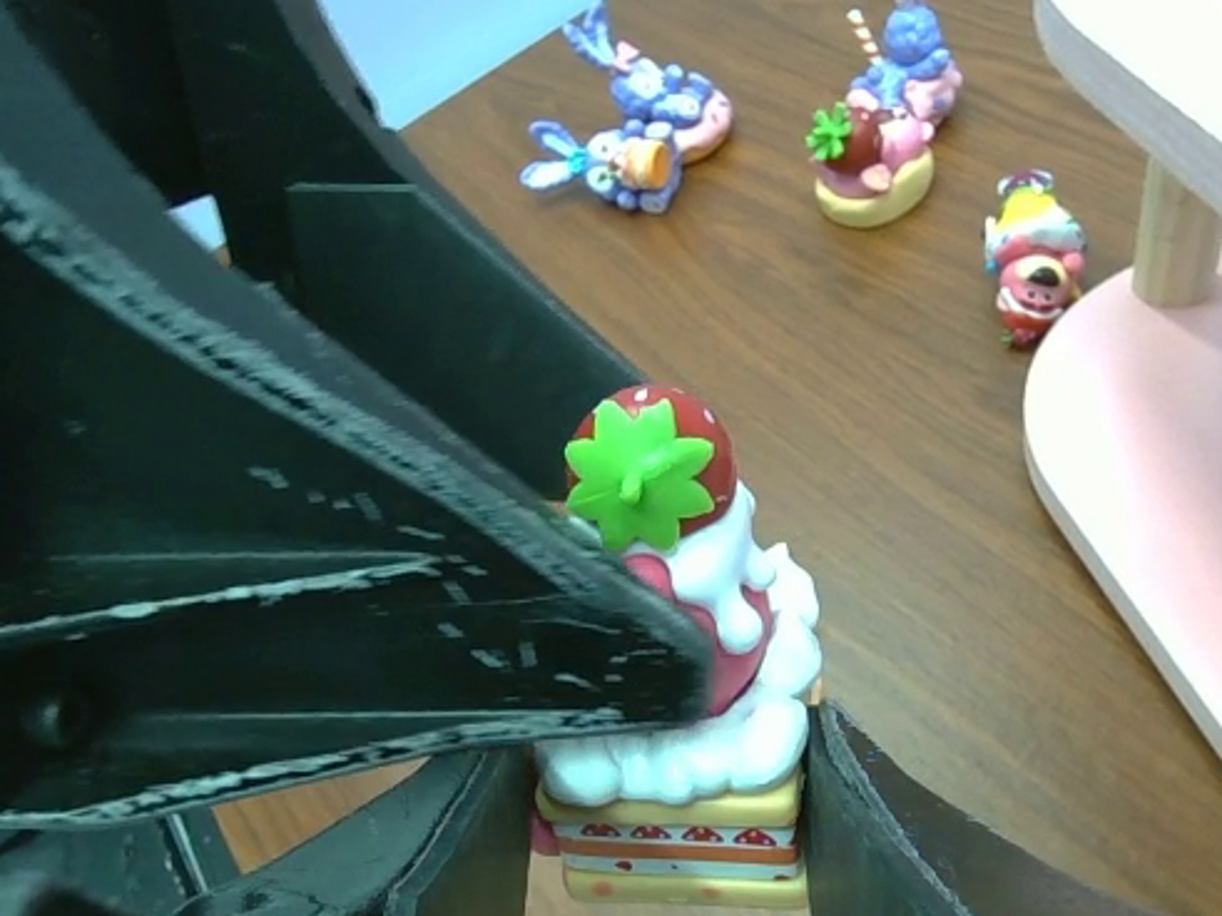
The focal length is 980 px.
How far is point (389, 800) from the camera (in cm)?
10.2
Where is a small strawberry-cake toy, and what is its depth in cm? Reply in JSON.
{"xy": [1036, 245], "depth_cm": 41.4}
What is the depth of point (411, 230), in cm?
14.8
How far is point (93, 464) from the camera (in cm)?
9.7
